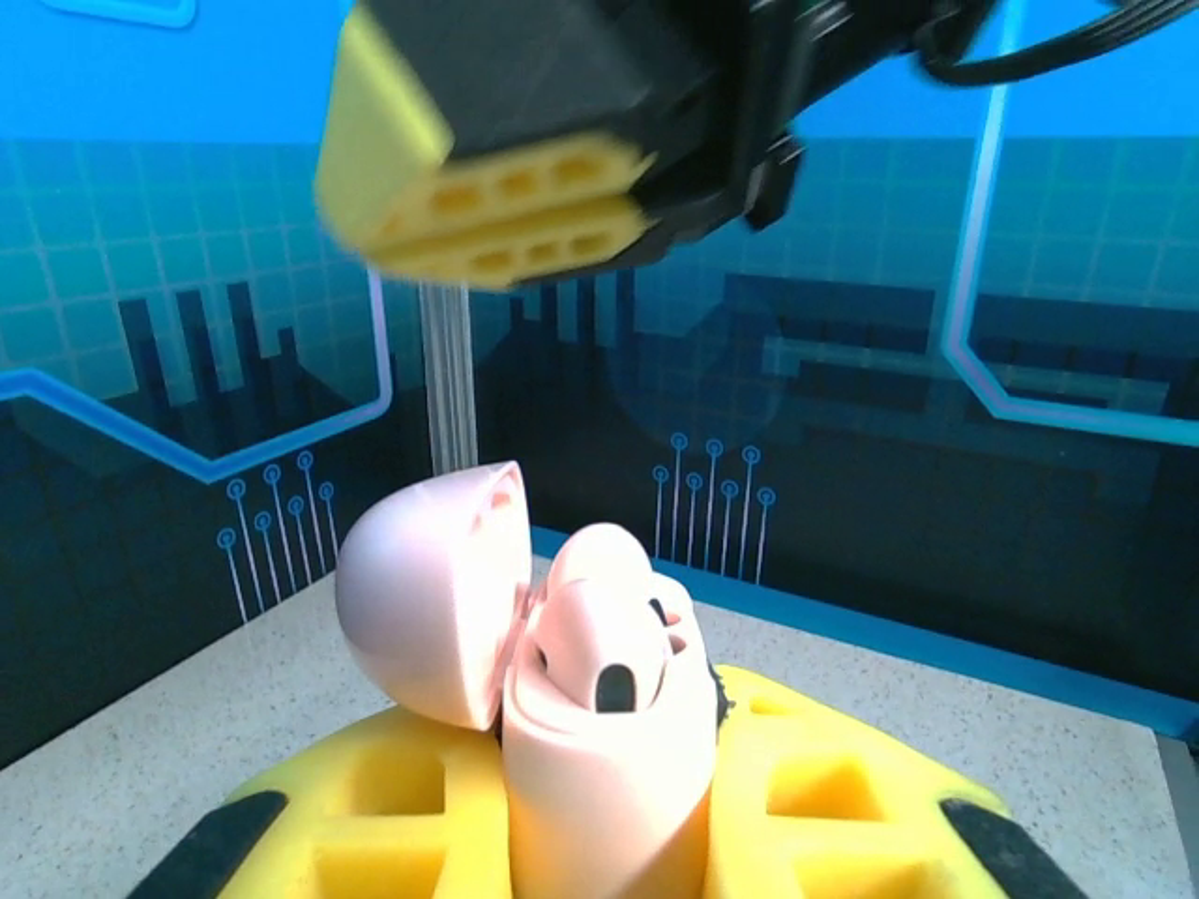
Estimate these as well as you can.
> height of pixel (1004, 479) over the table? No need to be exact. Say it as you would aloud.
Fifteen centimetres
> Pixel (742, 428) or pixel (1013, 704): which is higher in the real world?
Pixel (742, 428)
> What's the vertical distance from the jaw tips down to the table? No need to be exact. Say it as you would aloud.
Thirty-one centimetres
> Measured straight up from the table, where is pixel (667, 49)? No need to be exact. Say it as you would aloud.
Forty centimetres
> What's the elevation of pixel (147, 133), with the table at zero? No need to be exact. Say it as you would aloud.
Forty-one centimetres
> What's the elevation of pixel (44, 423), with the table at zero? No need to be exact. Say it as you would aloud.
Twenty-two centimetres
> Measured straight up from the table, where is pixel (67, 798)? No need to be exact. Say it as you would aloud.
Zero centimetres
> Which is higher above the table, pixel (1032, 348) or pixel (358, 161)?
Pixel (358, 161)
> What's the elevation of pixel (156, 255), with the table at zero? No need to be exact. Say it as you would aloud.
Thirty-two centimetres
